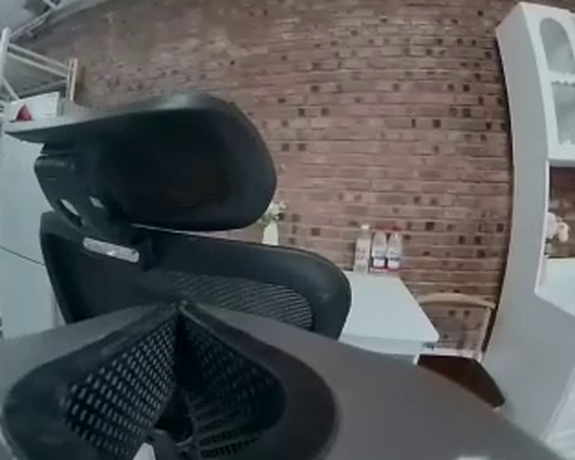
1. The point at 191,65 and the point at 266,35: distance, in feet?
~1.6 feet
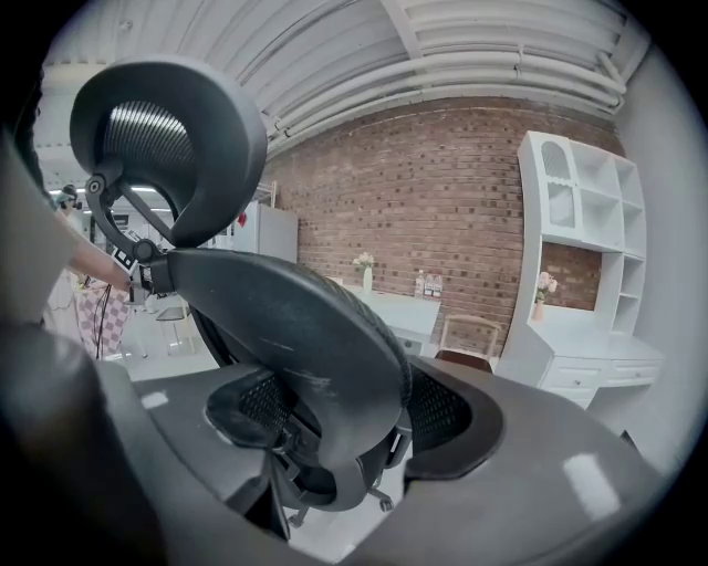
2. The point at 459,289 and the point at 425,167: distance, in feet?
~3.4 feet
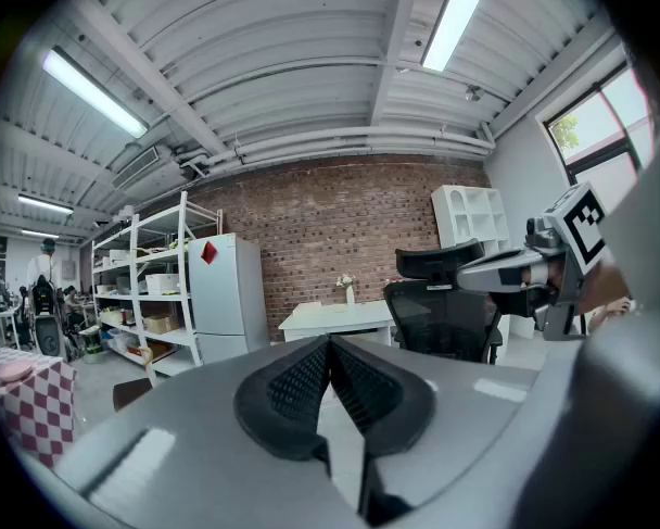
3. The point at 232,332 and the point at 401,171: distance, in feet?
~8.6 feet
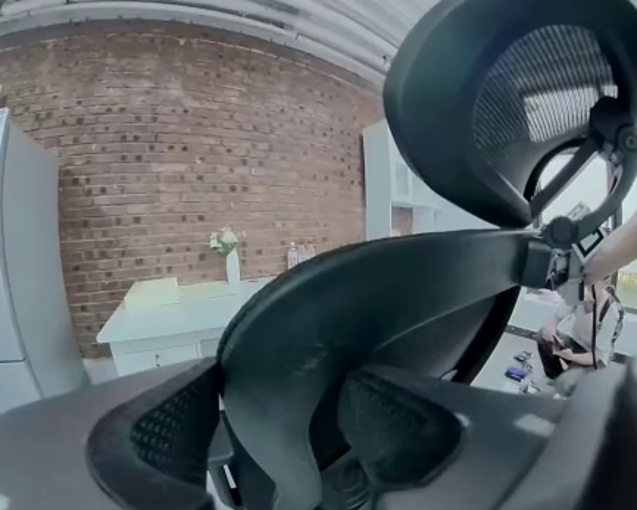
4. The point at 193,105 and the point at 352,102: distance, in feet?
~4.6 feet
